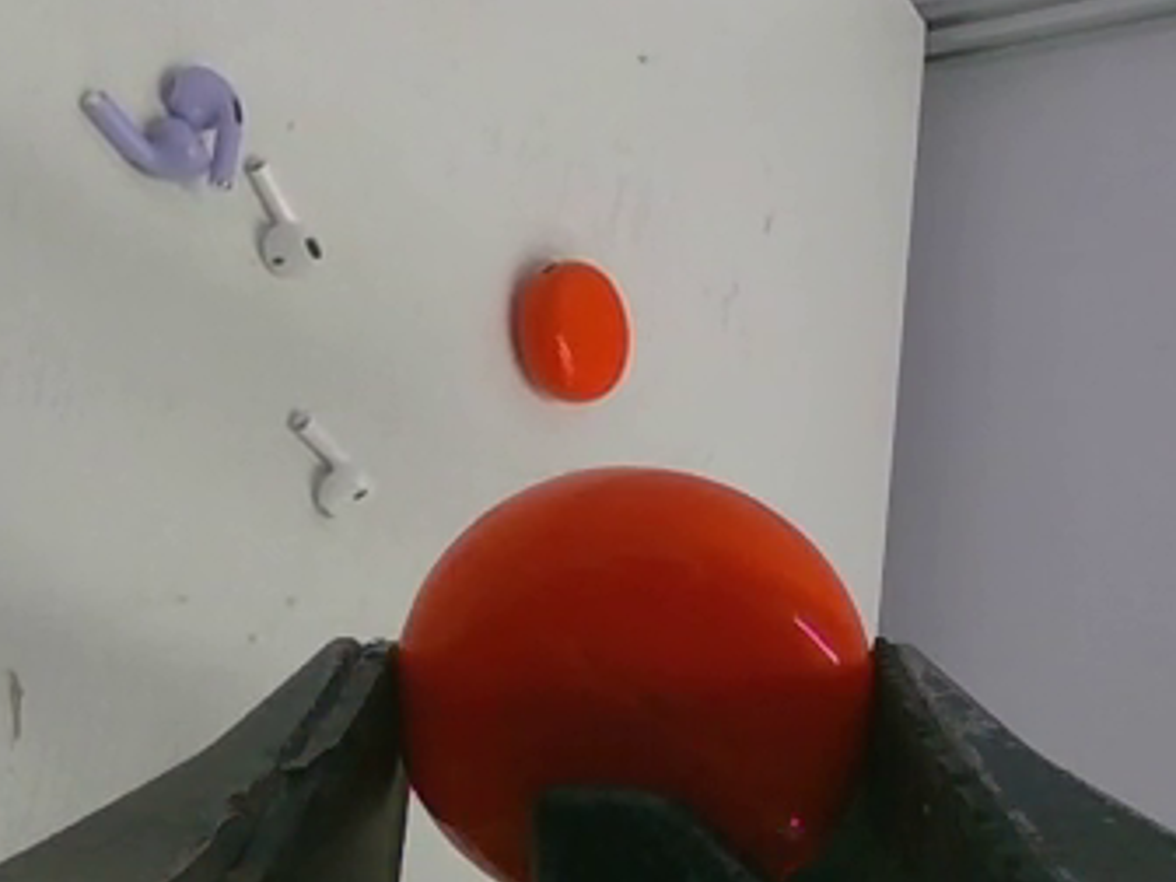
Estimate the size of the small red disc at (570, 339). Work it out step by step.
Real span ≈ 4.8 cm
Endpoints: (570, 260), (570, 400)
Span in pixels = 400 - 260 = 140 px
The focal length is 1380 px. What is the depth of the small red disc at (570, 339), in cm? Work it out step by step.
Depth = focal length · real span / span in pixels = 1380 · 4.8 / 140 = 47.3 cm
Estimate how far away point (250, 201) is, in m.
0.369
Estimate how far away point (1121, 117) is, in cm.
77.2
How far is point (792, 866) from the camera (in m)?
0.138
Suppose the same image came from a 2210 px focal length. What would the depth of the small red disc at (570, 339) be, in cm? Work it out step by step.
Depth = focal length · real span / span in pixels = 2210 · 4.8 / 140 = 75.8 cm
